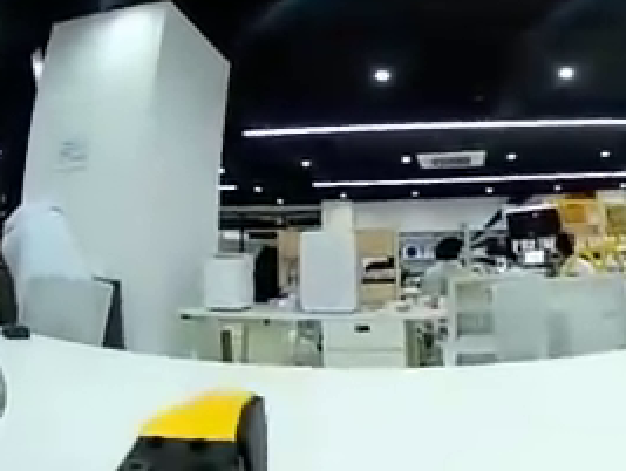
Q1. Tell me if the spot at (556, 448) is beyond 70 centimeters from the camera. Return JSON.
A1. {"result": false}

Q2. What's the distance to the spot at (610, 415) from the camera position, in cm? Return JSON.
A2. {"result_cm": 52.6}

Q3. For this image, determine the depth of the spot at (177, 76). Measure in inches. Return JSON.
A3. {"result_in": 118.7}

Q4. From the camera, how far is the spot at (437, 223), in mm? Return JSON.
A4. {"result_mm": 5469}

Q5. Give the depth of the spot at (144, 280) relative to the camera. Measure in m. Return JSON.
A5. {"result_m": 2.678}

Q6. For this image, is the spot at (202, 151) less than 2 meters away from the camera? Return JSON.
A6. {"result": false}

